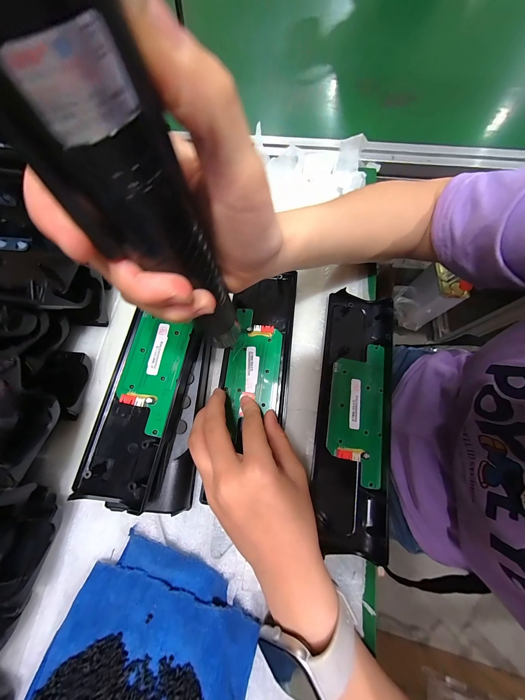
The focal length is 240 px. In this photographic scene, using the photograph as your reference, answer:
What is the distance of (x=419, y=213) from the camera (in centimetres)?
23.3

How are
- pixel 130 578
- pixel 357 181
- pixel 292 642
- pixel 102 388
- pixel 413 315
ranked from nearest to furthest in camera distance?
pixel 292 642
pixel 130 578
pixel 102 388
pixel 357 181
pixel 413 315

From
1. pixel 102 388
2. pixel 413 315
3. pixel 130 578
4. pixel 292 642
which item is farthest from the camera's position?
pixel 413 315

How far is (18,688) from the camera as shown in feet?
0.62

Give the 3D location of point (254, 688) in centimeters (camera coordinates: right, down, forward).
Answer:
(-0.7, 27.1, 19.4)

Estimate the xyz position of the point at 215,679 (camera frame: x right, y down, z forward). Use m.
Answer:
(-0.034, 0.242, 0.179)

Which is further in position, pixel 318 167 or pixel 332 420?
pixel 318 167

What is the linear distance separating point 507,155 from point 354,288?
316 millimetres

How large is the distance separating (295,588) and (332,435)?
4.47 inches

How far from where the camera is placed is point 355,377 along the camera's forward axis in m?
0.25

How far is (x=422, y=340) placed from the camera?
3.538 ft

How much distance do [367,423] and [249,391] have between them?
0.393ft

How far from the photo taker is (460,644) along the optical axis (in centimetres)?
77.3

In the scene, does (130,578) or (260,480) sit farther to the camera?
(130,578)

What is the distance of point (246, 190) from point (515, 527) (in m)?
0.30

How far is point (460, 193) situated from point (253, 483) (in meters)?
0.30

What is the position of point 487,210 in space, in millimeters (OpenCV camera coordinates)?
(188, -117, 202)

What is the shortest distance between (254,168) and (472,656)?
1.45 metres

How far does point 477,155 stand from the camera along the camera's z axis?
349 millimetres

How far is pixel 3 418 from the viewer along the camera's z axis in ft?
0.60

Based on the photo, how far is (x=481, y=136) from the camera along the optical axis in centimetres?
128.7

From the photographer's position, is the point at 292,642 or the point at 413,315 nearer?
the point at 292,642

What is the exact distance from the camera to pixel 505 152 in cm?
34.5
